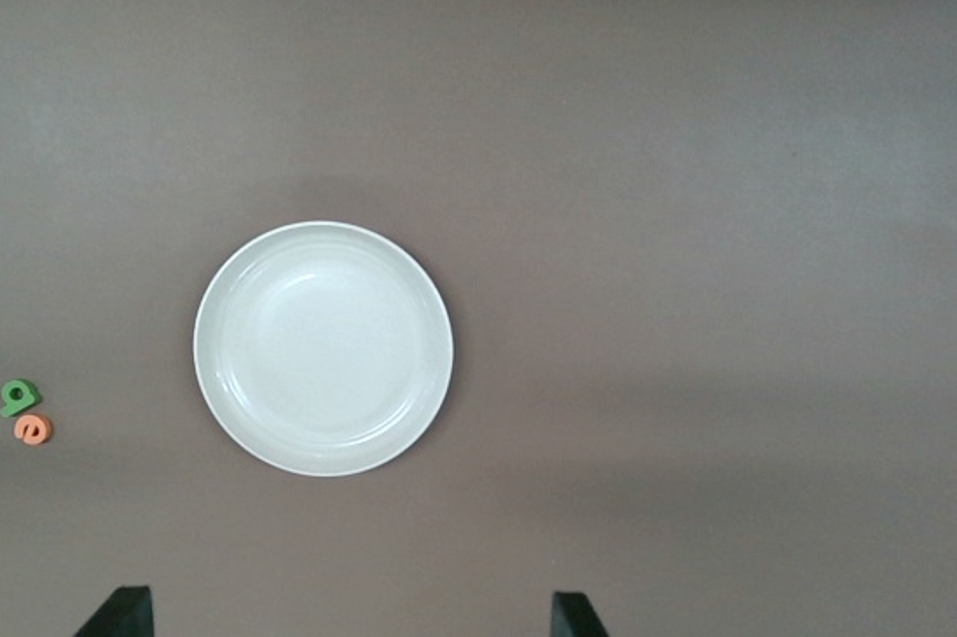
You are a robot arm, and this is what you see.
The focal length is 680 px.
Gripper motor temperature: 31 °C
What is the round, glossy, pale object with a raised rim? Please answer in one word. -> Plate
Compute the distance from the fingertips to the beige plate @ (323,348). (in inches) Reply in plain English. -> It's 15.1 inches.
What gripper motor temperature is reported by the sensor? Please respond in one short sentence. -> The reported gripper motor temperature is 31 °C.
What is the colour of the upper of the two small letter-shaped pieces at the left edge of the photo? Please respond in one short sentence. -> The upper letter-shaped piece is green.
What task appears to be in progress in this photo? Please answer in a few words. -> Possibly placing items on a plate
